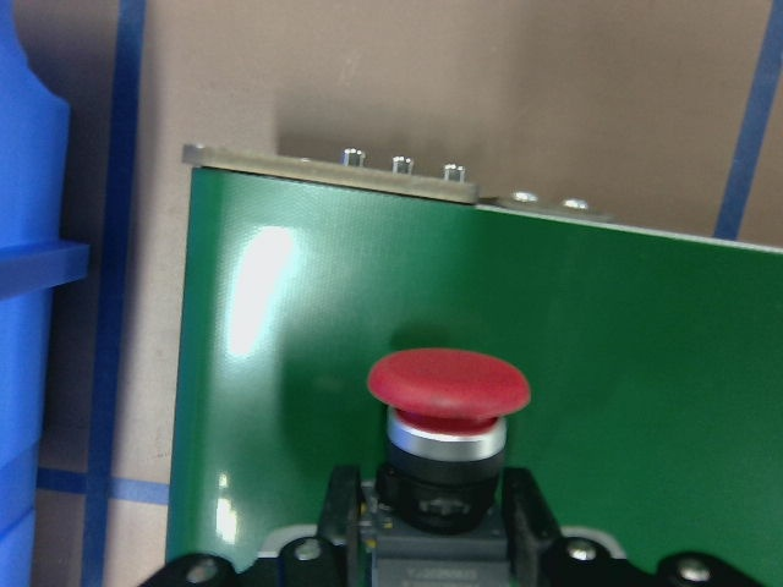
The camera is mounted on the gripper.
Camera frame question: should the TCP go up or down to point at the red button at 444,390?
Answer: up
